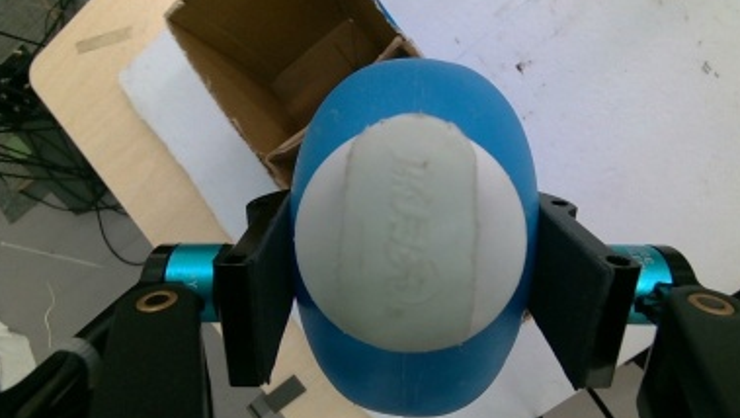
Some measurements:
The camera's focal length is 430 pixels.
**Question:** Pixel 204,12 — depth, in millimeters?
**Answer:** Roughly 251 millimeters

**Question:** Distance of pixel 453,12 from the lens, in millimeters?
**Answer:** Roughly 368 millimeters

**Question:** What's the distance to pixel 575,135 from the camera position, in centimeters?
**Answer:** Roughly 35.9 centimeters

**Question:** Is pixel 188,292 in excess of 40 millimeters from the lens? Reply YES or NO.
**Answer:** YES

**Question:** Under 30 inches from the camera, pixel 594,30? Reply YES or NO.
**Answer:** YES

